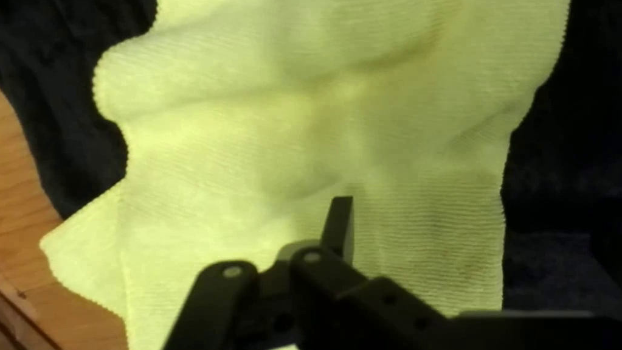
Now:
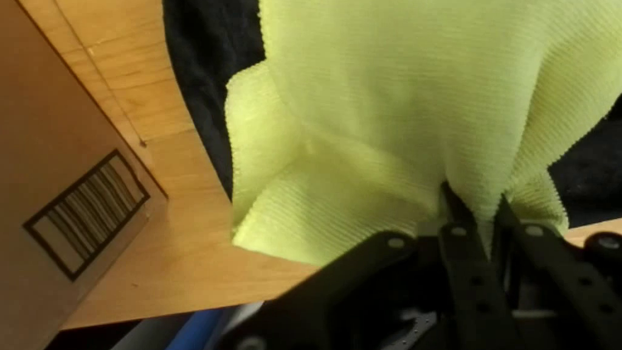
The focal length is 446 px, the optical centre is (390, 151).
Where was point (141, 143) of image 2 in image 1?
[20, 294]
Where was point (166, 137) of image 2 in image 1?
[48, 287]
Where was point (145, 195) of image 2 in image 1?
out of view
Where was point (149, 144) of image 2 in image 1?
[29, 295]
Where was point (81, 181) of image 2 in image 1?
out of view
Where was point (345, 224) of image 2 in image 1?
out of view
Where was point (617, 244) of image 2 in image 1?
on the gripper
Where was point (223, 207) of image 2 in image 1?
out of view
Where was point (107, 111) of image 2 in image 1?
out of view
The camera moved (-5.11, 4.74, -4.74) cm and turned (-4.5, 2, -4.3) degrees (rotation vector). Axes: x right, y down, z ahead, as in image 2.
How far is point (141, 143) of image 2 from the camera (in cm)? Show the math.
Match in image 1: (20, 294)
Lens distortion: small
With the camera's turn undone = (20, 294) rotated by (4.5, -2, 4.3) degrees = (-8, 231)
Shift in x = -8 − 141 = -149 px
Pixels from centre = -8 − 390 = -398 px
Depth = (focal length × move right − pixels from centre × move ahead) ÷ shift = (446 × (-5.11) − (-398) × (-4.74)) ÷ (-149) = (-2279.06 − 1886.52) ÷ (-149) = -4165.58 ÷ (-149) = 28.0 cm
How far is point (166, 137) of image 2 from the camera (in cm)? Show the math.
Match in image 1: (48, 287)
Lens distortion: small
With the camera's turn undone = (48, 287) rotated by (4.5, -2, 4.3) degrees = (21, 226)
Shift in x = 21 − 166 = -145 px
Pixels from centre = 21 − 390 = -369 px
Depth = (focal length × move right − pixels from centre × move ahead) ÷ shift = (446 × (-5.11) − (-369) × (-4.74)) ÷ (-145) = (-2279.06 − 1749.06) ÷ (-145) = -4028.12 ÷ (-145) = 27.8 cm
